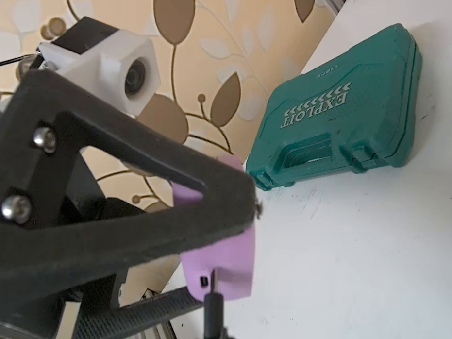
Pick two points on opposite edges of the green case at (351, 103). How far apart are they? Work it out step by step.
Physical size ≈ 24.1 cm
Edges: (263, 119), (416, 92)
Apparent size = √((416 - 263)² + (119 - 92)²) = 155 px
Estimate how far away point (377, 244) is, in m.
0.346
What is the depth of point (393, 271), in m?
0.319
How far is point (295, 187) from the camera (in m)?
0.498
